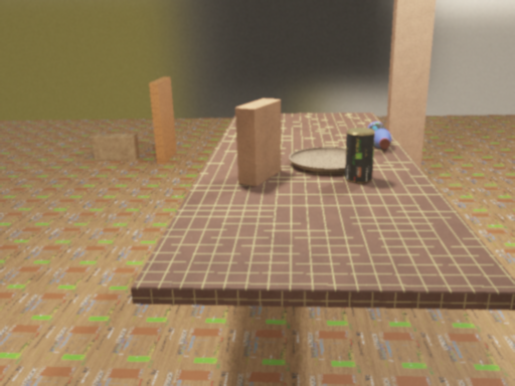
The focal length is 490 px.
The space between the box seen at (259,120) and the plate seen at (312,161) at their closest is 3.0 centimetres.
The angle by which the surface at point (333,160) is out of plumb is 89°.
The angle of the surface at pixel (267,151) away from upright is 0°.
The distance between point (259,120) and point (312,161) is 27.1 centimetres.
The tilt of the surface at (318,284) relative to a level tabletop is 1°.
